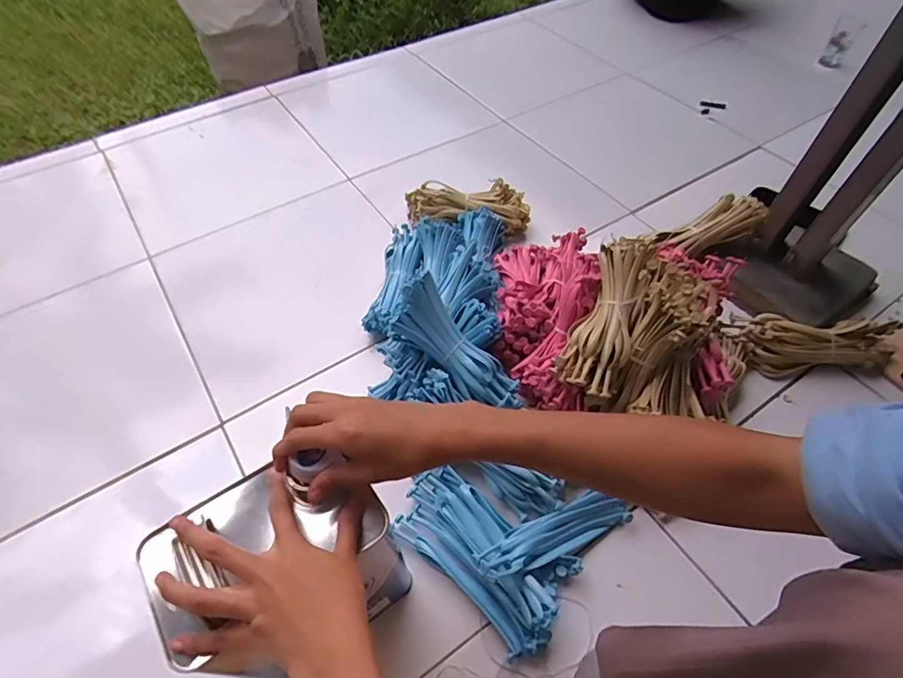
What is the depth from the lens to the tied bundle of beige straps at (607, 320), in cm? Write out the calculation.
Edges: (652, 234), (586, 404)
True size across the line of sight ≈ 22.5 cm
Size in pixels = √((652 - 586)² + (404 - 234)²) = 182 px
Focal length ≈ 500 px
Distance = focal length × true size / size in pixels = 500 × 22.5 / 182 = 61.8 cm
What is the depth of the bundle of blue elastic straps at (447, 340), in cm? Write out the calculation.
Edges: (415, 278), (516, 408)
True size across the line of sight ≈ 21.7 cm
Size in pixels = √((516 - 415)² + (408 - 278)²) = 165 px
Distance = focal length × true size / size in pixels = 500 × 21.7 / 165 = 65.8 cm
